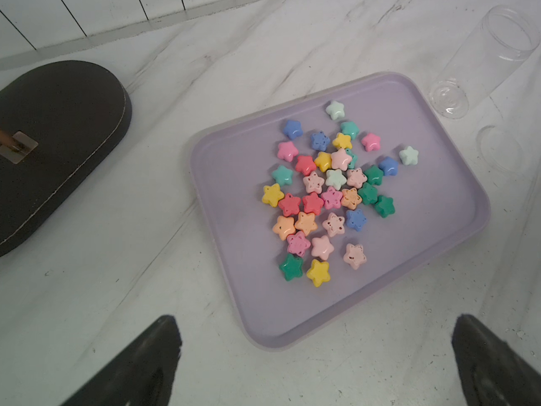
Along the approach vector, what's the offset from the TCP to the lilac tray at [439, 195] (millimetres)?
225 millimetres forward.
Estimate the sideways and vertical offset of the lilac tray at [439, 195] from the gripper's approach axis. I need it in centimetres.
It's 15.5 centimetres right and 9.2 centimetres down.
